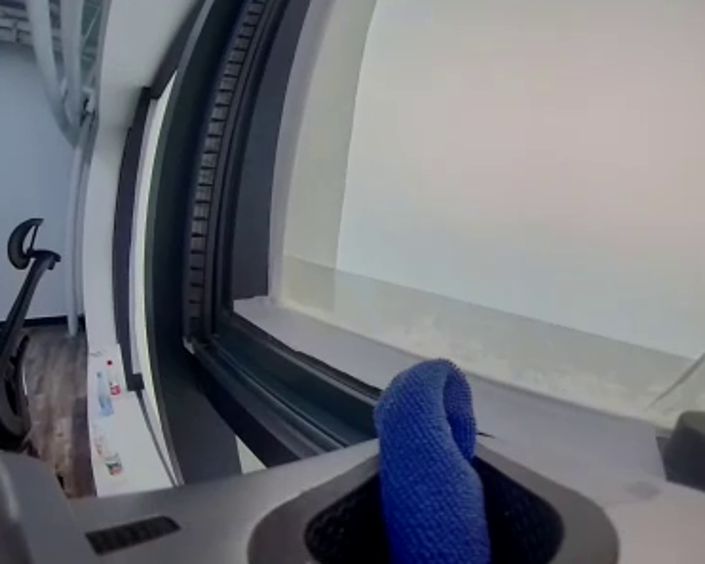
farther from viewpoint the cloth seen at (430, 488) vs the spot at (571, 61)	The spot at (571, 61).
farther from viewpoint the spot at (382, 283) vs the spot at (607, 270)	The spot at (382, 283).
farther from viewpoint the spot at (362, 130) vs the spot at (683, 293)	The spot at (362, 130).
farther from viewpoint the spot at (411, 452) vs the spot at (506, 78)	The spot at (506, 78).
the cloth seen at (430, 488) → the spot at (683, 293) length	5.3 inches.
